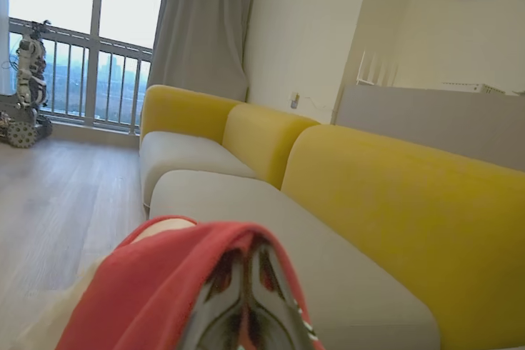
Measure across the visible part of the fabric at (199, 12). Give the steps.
Actual size: about 82.2 cm
Edge pixels: (161, 6), (248, 20)
Apparent size = sqrt((248 - 161)^2 + (20 - 6)^2) = 88 px
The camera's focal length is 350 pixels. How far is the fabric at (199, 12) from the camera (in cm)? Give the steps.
Distance = focal length * actual size / apparent size = 350 * 82.2 / 88 = 326.9 cm
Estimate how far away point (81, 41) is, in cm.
328.9
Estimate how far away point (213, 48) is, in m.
3.29
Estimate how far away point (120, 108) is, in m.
3.54
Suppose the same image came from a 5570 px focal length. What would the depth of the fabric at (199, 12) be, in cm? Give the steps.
Distance = focal length * actual size / apparent size = 5570 * 82.2 / 88 = 5202.9 cm
